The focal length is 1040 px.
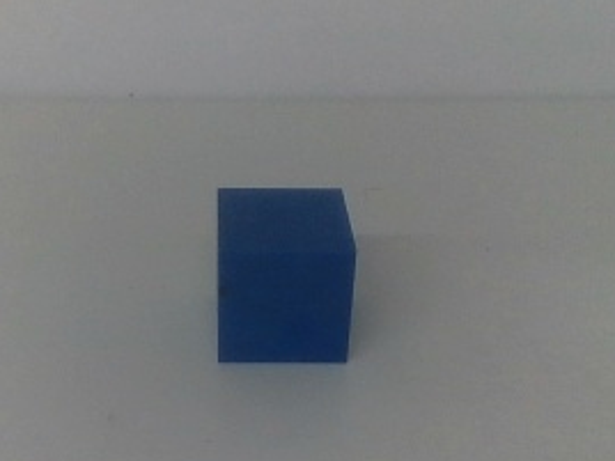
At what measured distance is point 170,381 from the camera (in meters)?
0.386

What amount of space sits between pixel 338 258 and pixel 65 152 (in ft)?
0.786

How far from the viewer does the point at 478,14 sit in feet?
2.045

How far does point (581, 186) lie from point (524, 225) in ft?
0.191

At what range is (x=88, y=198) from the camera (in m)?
0.512

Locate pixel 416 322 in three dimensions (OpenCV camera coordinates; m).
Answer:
(0.044, 0.038, 0.430)

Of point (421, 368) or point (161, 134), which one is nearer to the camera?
point (421, 368)

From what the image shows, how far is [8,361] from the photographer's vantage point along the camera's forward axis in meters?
0.391

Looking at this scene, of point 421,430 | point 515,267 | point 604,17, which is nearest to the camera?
point 421,430

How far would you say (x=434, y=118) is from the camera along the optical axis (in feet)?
2.049

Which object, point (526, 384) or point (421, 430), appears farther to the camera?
point (526, 384)

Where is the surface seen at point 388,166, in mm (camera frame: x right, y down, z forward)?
(43, -34, 561)

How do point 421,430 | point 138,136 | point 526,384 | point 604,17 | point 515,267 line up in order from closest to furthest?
point 421,430
point 526,384
point 515,267
point 138,136
point 604,17

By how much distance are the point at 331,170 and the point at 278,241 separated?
18.3 cm

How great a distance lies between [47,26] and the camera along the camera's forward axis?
23.70 inches

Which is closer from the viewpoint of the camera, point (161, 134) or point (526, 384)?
point (526, 384)

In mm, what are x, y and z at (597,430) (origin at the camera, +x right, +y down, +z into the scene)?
(102, 71, 374)

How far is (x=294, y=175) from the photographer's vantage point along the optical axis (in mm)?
547

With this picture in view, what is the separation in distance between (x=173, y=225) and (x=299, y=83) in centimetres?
17.6

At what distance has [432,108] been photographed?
635 mm

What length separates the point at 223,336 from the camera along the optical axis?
384 mm

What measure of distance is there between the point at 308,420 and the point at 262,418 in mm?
16

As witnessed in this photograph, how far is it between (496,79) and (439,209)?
155 mm
